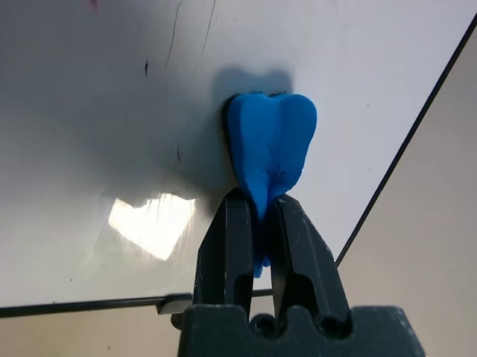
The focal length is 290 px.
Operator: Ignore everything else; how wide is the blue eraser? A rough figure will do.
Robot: 3 centimeters
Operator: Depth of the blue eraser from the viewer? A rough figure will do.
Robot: 11 centimeters
